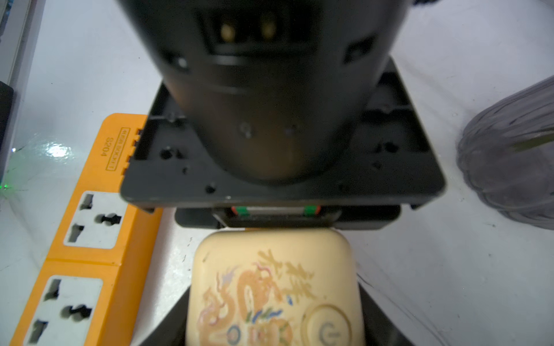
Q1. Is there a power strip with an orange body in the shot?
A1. Yes, on the left.

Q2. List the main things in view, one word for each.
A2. gripper, socket, container, table

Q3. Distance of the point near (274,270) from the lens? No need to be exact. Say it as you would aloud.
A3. six centimetres

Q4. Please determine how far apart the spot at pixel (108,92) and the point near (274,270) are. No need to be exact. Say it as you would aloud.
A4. twenty-five centimetres

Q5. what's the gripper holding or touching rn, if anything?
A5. A cream object with a dragon design.

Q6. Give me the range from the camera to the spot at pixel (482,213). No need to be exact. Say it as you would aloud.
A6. sixteen centimetres

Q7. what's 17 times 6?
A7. 17 times 6 is 102.

